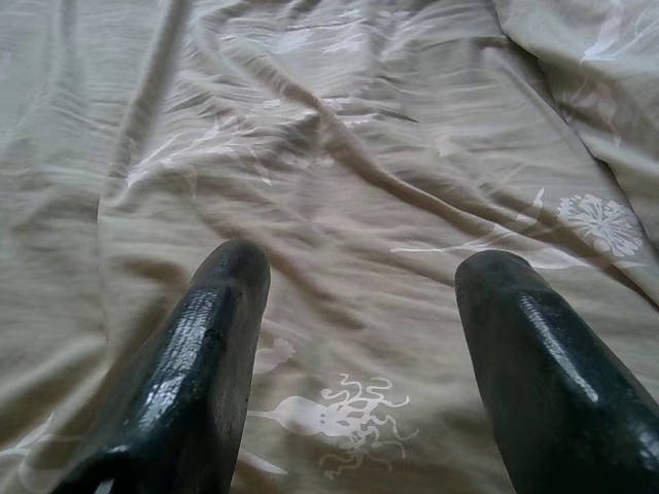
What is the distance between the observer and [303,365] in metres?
0.252

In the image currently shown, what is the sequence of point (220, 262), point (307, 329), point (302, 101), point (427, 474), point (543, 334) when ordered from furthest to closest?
point (302, 101) > point (307, 329) > point (427, 474) > point (220, 262) > point (543, 334)

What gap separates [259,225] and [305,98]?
0.520 feet

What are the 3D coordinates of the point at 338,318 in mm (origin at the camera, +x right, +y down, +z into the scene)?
(2, 48, 274)

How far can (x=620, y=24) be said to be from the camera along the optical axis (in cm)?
33.2

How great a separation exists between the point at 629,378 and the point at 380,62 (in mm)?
453

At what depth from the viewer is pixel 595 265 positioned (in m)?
0.292

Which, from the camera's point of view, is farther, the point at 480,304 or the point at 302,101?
the point at 302,101

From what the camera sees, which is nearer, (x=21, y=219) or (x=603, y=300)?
(x=603, y=300)

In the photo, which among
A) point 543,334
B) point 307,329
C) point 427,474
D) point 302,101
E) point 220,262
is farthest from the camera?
point 302,101

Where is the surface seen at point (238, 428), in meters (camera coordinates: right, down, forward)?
(-0.018, 0.034, 0.077)

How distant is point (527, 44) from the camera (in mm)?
415

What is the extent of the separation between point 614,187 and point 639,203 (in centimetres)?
3.1

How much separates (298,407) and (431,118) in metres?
0.293

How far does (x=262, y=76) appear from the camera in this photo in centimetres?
43.6

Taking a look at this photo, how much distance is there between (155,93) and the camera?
421 millimetres

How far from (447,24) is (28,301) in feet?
1.684

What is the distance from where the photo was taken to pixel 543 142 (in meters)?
0.372

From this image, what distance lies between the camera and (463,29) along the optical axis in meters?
0.496

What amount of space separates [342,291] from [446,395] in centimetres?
9.4

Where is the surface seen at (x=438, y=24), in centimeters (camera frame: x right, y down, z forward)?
(12.6, -26.9, 50.7)

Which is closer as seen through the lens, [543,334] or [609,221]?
[543,334]

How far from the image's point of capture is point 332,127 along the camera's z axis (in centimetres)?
38.0
